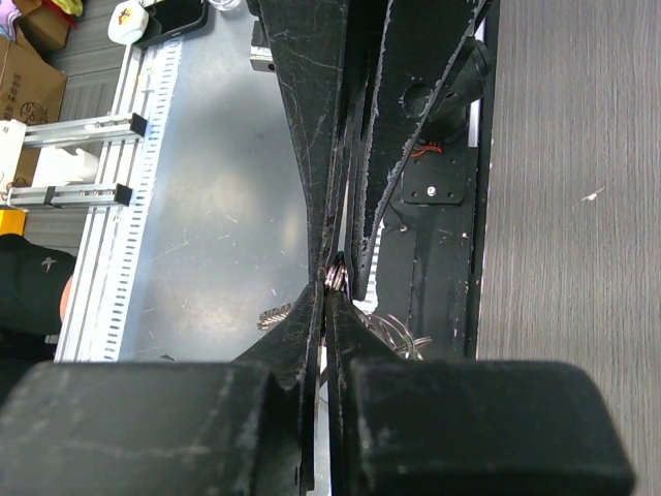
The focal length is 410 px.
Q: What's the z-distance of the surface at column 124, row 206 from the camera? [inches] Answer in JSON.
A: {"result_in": 24.4}
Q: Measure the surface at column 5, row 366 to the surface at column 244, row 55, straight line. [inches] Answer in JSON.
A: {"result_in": 27.8}
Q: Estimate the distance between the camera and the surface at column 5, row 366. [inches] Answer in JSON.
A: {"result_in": 29.1}
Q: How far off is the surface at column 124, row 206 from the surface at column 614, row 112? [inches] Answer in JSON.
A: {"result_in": 25.6}
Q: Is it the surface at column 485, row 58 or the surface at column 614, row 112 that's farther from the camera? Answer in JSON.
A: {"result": "surface at column 614, row 112"}
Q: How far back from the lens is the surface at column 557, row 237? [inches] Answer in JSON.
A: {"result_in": 16.0}
